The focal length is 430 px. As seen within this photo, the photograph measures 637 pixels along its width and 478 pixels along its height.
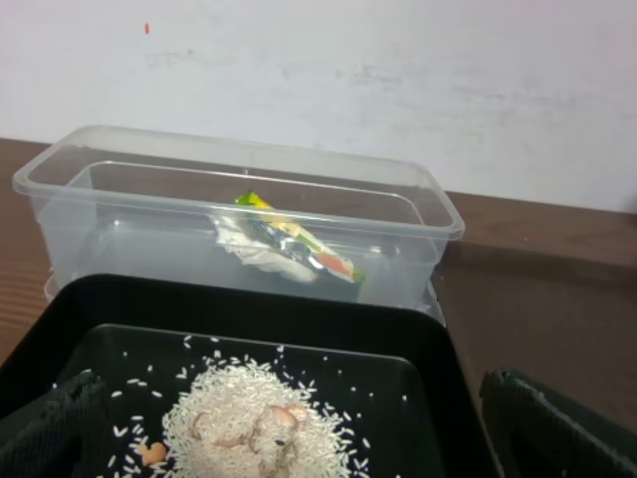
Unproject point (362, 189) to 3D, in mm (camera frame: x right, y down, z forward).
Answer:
(42, -48, 421)

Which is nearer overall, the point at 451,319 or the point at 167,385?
the point at 167,385

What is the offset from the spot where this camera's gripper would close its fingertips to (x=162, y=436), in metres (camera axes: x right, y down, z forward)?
(-0.086, 0.083, 0.153)

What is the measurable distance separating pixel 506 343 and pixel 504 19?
1.273 feet

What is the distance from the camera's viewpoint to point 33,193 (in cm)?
27.3

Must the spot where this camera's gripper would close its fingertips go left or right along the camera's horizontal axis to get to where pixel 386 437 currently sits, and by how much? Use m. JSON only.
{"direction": "right", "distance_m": 0.049}

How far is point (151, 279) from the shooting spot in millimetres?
306

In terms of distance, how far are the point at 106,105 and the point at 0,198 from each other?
7.44 inches

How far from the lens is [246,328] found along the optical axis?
1.053ft

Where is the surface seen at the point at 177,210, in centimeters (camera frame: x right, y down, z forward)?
(-9.4, -1.9, 28.1)

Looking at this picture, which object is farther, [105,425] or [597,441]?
[105,425]

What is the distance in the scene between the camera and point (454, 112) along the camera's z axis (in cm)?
57.8

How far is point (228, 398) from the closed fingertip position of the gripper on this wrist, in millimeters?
200

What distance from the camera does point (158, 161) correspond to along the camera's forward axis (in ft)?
1.314

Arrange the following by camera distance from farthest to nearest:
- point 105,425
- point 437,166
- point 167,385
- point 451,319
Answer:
point 437,166
point 451,319
point 167,385
point 105,425

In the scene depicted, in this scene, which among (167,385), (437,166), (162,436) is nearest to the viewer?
(162,436)

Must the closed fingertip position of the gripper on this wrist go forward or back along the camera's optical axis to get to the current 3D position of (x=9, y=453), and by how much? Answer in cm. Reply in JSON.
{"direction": "back", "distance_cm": 3.0}

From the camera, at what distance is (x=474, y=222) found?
56.1 centimetres

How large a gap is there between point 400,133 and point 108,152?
1.223ft

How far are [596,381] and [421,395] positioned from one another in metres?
0.149

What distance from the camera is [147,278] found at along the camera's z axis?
30.5cm

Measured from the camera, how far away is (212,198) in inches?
16.72

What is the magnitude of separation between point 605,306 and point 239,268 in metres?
0.363

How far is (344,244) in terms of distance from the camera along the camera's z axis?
1.004ft

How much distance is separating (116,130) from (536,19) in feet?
1.622

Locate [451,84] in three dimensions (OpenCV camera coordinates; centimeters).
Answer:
(16.9, -19.8, 56.1)

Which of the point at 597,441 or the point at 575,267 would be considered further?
the point at 575,267
